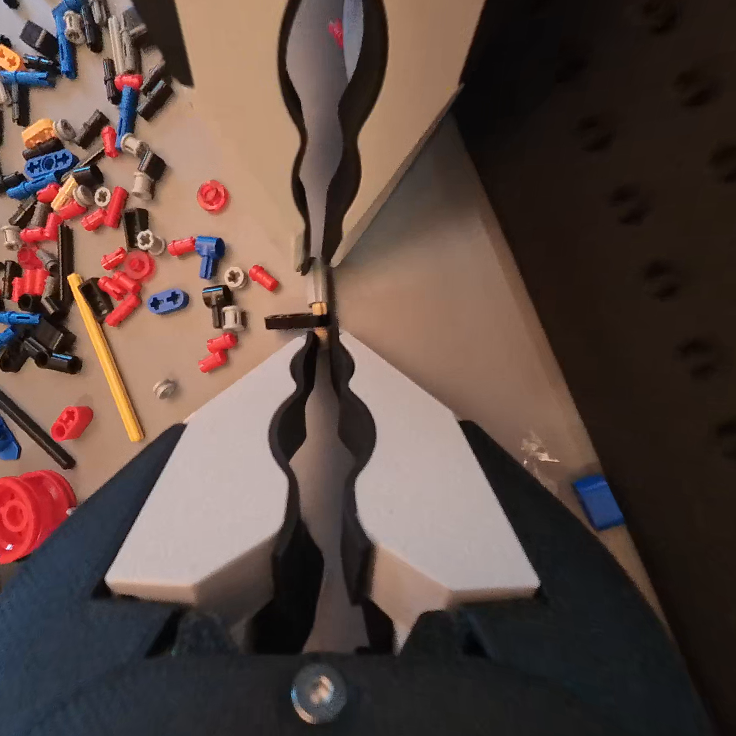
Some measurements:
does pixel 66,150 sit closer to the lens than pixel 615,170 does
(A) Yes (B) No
(B) No
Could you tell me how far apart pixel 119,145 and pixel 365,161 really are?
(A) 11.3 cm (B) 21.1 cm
(A) 11.3 cm
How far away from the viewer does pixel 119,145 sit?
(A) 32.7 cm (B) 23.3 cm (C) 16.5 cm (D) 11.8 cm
(C) 16.5 cm
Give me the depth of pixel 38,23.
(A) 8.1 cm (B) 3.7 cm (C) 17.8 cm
(C) 17.8 cm
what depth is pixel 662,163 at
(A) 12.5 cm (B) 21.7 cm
(A) 12.5 cm
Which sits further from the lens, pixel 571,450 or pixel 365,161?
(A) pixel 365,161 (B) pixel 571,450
(B) pixel 571,450
